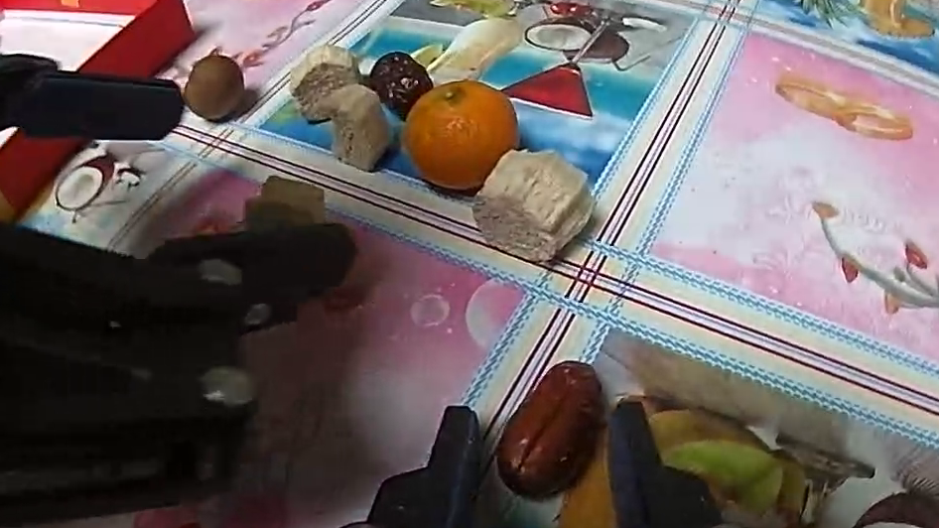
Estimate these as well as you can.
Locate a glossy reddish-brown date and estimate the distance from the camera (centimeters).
(549, 430), 11.7 cm
